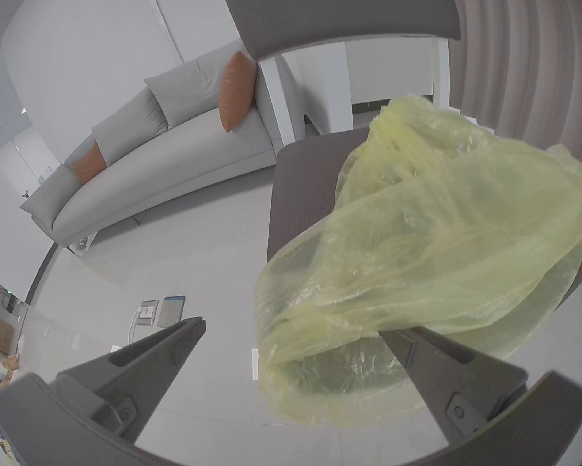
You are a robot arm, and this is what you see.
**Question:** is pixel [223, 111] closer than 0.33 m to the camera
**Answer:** No.

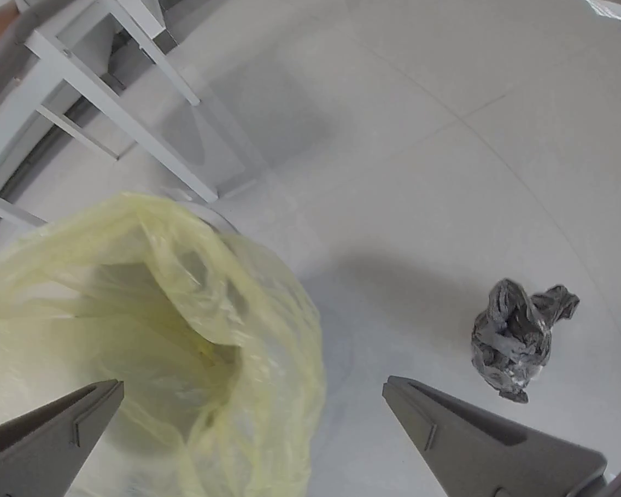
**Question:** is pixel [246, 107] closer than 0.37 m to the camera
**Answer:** No.

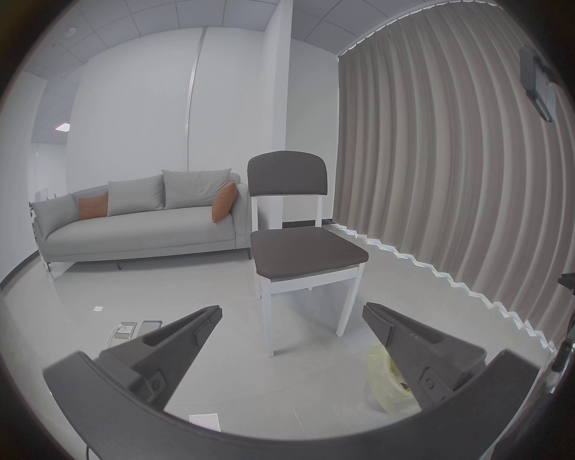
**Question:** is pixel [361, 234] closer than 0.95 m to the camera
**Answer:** No.

